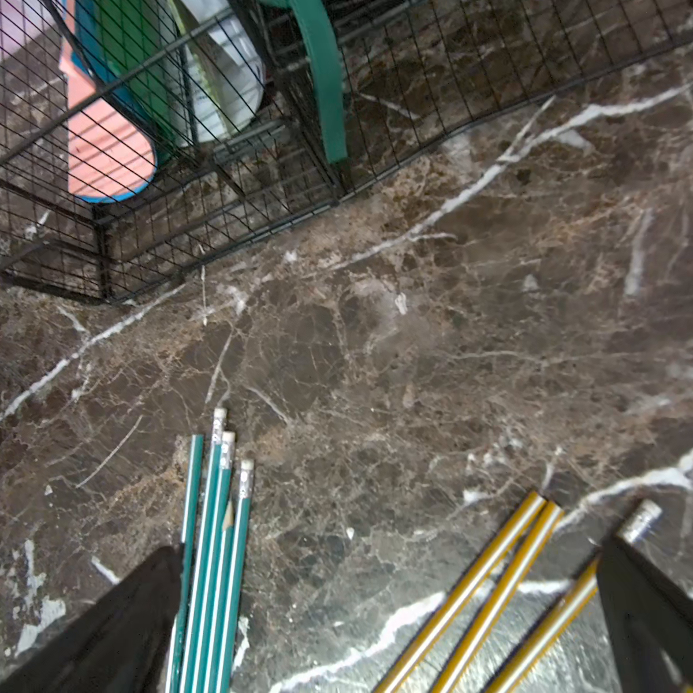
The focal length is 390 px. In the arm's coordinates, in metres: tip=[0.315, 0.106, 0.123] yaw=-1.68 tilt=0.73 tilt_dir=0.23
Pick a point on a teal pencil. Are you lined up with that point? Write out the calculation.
Teal pencil: pixel (248, 465)
Spot straight below the gripper: (441, 503)
Error right in the picture ≈ -0.110 m
Error up in the picture ≈ 0.015 m
Picture right, in the arm's axes = (cos(yaw), sin(yaw)) = (cos(-1.68), sin(-1.68)) = (-0.109, -0.994)
Picture up, in the arm's axes = (-sin(yaw), cos(yaw)) = (0.994, -0.109)
Move = error right * picture right + error up * picture up = -0.110 * (-0.109, -0.994) + 0.015 * (0.994, -0.109) = (0.027, 0.108) m
Goal = tip + move = (0.315, 0.106) + (0.027, 0.108) = (0.342, 0.214) m
Length of the move = sqrt(0.027^2 + 0.108^2) = 0.111 m
Lined up (within 0.02 m)? 0.111 >= 0.02, so no
